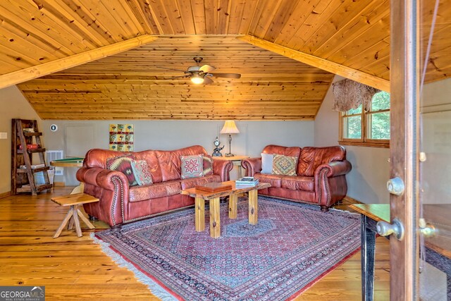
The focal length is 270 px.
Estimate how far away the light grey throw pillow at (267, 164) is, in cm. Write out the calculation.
Edges: (267, 153), (266, 173)
Physical span ≈ 38.2 cm
Span in pixels = √((267 - 266)² + (173 - 153)²) = 20 px
Depth = focal length · physical span / span in pixels = 270 · 38.2 / 20 = 515.7 cm
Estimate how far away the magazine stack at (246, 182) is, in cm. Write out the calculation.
Edges: (235, 182), (258, 182)
Physical span ≈ 30.9 cm
Span in pixels = 258 - 235 = 23 px
Depth = focal length · physical span / span in pixels = 270 · 30.9 / 23 = 362.7 cm
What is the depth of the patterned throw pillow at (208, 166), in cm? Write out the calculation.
Edges: (208, 155), (207, 174)
Physical span ≈ 34.9 cm
Span in pixels = √((208 - 207)² + (174 - 155)²) = 19 px
Depth = focal length · physical span / span in pixels = 270 · 34.9 / 19 = 495.9 cm
